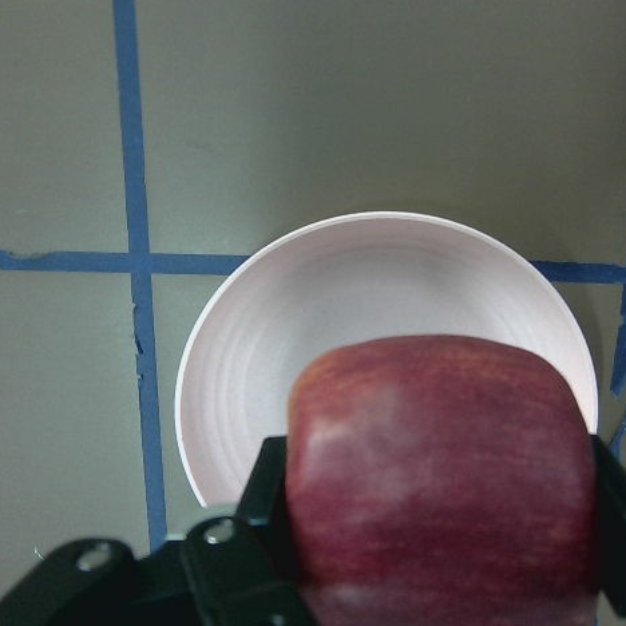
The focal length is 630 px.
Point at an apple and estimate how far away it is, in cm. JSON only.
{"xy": [443, 468], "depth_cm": 12.1}
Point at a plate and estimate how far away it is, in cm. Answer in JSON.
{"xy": [359, 276], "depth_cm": 29.6}
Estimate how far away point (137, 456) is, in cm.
32.8
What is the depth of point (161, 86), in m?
0.283
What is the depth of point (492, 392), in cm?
13.0
